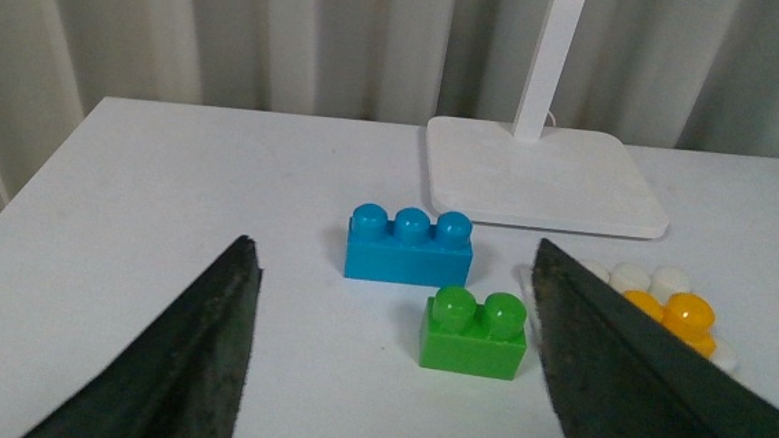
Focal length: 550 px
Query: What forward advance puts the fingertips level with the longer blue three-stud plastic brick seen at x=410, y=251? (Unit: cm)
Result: ~24.4 centimetres.
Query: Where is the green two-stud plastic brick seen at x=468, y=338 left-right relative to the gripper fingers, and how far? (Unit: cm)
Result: Right: 7.4 centimetres.
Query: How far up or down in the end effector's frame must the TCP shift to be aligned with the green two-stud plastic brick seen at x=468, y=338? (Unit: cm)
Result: Down: 21.1 centimetres.
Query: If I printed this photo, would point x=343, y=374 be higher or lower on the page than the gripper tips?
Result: Lower.
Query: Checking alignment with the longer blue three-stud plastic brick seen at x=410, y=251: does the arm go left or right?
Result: Right.
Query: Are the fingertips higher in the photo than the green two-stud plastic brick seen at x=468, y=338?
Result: Yes.
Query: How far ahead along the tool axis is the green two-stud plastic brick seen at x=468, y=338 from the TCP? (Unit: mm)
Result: ~166 millimetres.
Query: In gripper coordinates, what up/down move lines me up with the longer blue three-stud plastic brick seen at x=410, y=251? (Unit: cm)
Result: Down: 20.6 centimetres.
